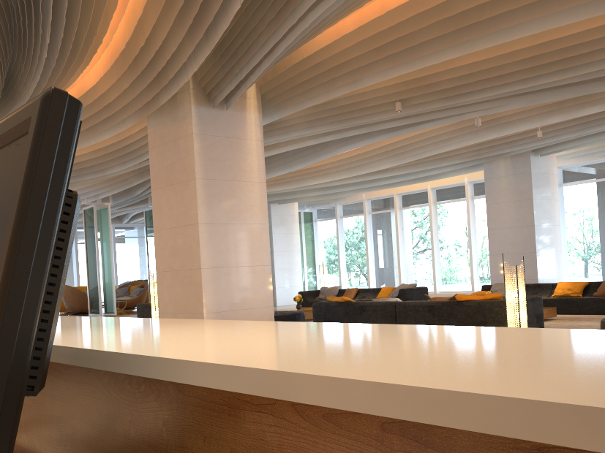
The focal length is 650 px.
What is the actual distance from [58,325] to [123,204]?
19943mm

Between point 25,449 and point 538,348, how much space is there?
0.82 m

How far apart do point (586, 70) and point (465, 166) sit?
8713mm

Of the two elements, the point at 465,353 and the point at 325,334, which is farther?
the point at 325,334

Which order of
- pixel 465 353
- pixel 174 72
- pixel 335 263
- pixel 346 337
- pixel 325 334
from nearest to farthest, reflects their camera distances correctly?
pixel 465 353 < pixel 346 337 < pixel 325 334 < pixel 174 72 < pixel 335 263

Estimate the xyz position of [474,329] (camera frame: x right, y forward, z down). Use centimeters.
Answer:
(17, 63, 10)

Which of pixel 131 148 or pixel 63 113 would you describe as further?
pixel 131 148

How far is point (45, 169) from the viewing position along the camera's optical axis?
20.3 inches

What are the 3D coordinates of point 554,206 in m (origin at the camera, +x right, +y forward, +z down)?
(6.11, 15.84, -0.48)

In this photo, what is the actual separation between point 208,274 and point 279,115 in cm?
279

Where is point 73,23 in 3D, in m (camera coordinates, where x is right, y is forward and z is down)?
(-2.33, 6.75, -2.06)

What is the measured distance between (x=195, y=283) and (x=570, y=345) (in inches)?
344

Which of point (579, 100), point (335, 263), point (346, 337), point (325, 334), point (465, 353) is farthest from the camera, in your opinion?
point (335, 263)

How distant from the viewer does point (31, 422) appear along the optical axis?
950 mm

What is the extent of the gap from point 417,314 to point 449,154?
23.3 feet

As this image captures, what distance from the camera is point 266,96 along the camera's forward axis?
32.6 ft

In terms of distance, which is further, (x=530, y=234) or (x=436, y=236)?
(x=436, y=236)

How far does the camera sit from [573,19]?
6.79 metres

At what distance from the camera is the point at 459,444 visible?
0.39 metres

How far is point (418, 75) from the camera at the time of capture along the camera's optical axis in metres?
9.55

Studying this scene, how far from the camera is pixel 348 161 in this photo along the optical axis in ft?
52.9

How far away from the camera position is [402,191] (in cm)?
2118

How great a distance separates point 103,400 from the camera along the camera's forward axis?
30.2 inches
